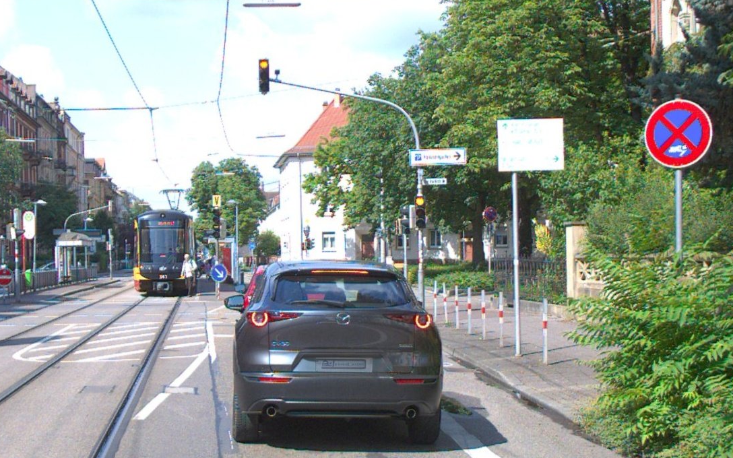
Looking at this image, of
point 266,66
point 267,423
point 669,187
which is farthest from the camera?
point 266,66

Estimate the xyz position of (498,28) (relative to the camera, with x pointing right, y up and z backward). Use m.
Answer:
(4.25, 6.16, -35.73)

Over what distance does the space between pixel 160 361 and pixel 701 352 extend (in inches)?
379

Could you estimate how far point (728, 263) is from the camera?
824cm

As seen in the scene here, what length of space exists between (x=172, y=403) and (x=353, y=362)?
3.55 metres

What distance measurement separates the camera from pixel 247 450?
877 centimetres

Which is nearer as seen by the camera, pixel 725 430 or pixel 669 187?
pixel 725 430

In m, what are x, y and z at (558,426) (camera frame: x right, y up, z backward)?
(1.90, -1.87, -10.92)

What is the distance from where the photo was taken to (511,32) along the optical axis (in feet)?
124

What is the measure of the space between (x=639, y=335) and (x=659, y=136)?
5.98 feet

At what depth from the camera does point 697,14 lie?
45.5 ft

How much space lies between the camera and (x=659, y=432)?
8.78 m

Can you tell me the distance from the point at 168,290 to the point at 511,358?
29.6 meters

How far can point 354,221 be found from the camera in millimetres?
77086

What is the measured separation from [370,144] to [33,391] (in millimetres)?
36309

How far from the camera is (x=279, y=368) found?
8673mm

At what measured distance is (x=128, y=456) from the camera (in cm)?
829

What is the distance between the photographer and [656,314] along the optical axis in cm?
914

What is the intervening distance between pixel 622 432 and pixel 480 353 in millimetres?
8006

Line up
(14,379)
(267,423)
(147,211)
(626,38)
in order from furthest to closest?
(147,211), (626,38), (14,379), (267,423)

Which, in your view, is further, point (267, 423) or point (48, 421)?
point (48, 421)

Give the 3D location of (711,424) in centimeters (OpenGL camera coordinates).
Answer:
(249, -135, -801)
